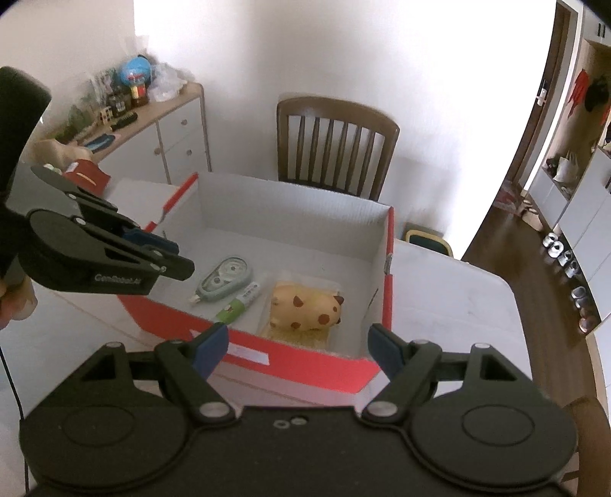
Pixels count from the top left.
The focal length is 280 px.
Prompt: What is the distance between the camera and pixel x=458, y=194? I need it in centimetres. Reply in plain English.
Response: In this image, the depth of pixel x=458, y=194 is roughly 104.4 cm.

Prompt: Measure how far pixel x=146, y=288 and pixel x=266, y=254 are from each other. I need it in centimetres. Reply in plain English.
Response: The distance from pixel x=146, y=288 to pixel x=266, y=254 is 27.4 cm.

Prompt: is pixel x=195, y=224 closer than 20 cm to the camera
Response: No.

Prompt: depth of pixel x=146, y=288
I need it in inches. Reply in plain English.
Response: The distance from the camera to pixel x=146, y=288 is 5.8 in.

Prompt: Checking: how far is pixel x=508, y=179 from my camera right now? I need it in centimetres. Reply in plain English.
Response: Along the camera's viewing axis, pixel x=508, y=179 is 230.1 cm out.

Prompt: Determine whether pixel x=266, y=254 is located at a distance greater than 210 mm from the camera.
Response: Yes.

